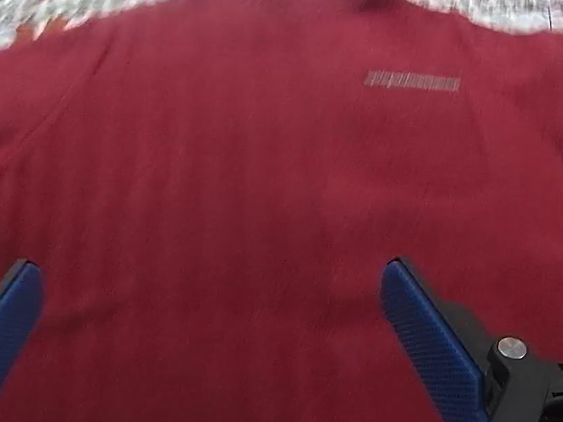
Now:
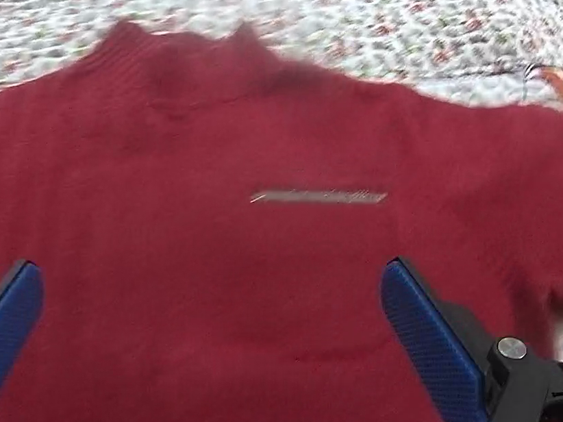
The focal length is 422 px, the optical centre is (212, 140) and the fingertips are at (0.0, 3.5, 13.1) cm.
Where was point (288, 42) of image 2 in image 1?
out of view
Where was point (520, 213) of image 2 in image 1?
[559, 101]
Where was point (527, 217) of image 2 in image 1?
out of view
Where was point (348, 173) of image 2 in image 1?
[430, 67]
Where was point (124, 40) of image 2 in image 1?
out of view
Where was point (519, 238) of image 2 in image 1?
[561, 117]
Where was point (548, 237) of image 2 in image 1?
out of view
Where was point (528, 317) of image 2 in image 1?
out of view
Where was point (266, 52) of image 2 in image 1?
out of view
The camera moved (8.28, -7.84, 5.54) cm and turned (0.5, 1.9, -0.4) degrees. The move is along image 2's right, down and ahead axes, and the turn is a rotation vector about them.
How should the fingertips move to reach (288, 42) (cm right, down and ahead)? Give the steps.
In image 1: out of view, so can't triangulate
Depth ≈ 35.1 cm
Right of the camera ≈ 6.5 cm
Down from the camera ≈ -8.4 cm
Offset = (right, down, depth) − fingertips = (6.5, -8.4, 35.1) − (0.0, 3.5, 13.1) = (6.5, -11.9, 22.0) cm
Would closing now pinch that exact spot? no
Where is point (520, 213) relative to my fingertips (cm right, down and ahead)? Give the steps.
In image 1: (559, 101)
Lens distortion: too large to triangulate
Depth ≈ 22.6 cm
Right of the camera ≈ 20.9 cm
Down from the camera ≈ 4.9 cm
Offset = (right, down, depth) − fingertips = (20.9, 4.9, 22.6) − (0.0, 3.5, 13.1) = (20.9, 1.4, 9.5) cm
Would closing now pinch that exact spot? no
